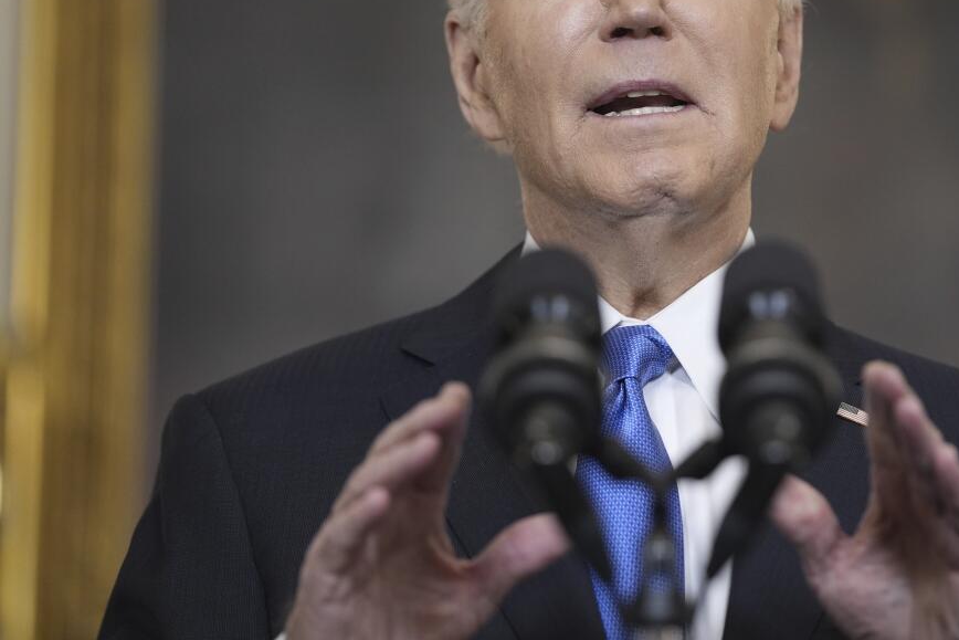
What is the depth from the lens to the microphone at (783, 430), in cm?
465.0
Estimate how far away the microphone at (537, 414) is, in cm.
464.4
